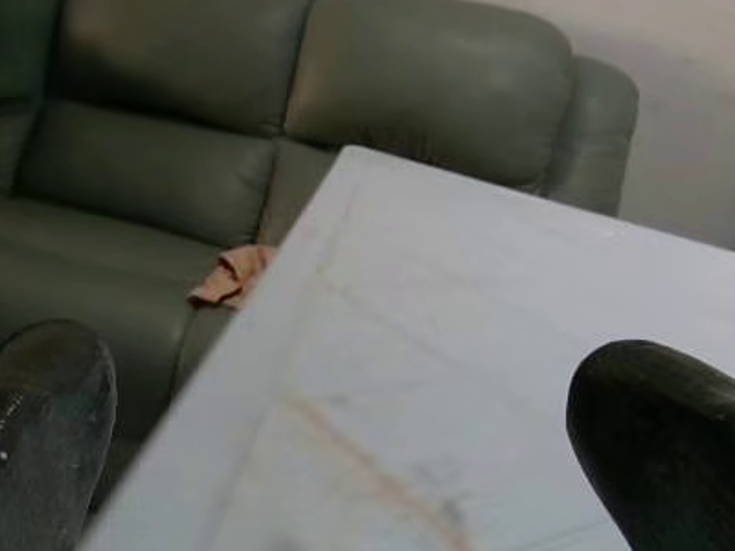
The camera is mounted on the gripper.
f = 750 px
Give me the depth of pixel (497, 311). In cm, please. 50.5 centimeters
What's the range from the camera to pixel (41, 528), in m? 0.073 meters
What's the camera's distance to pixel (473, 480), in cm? 30.4 centimeters
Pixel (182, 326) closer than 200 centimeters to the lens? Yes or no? yes
